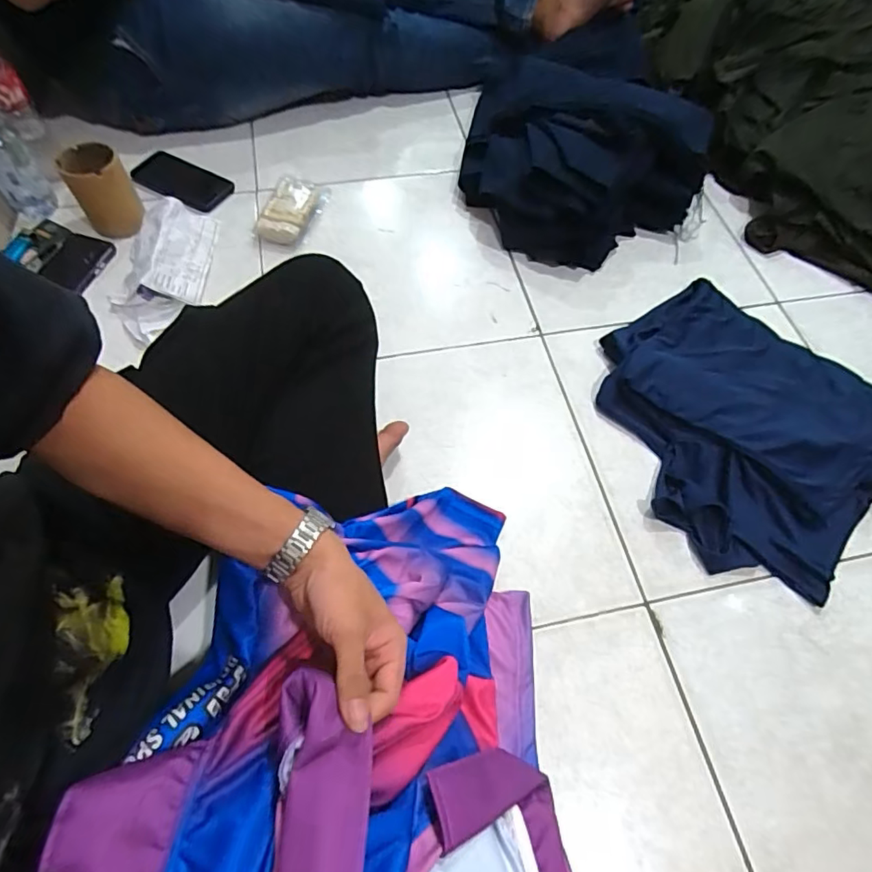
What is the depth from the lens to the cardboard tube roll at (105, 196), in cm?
79.8
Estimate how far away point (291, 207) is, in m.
0.843
